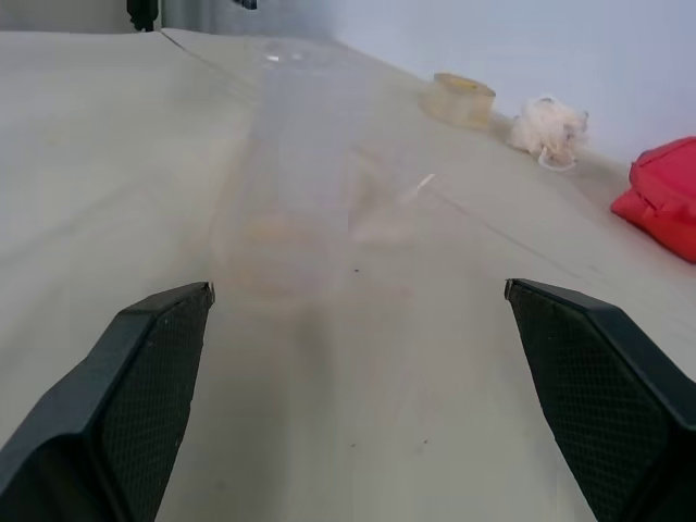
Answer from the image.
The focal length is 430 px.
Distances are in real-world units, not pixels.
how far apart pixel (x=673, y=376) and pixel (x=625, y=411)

0.8 cm

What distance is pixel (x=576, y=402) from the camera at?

7.4 cm

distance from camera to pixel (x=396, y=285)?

29.9 cm

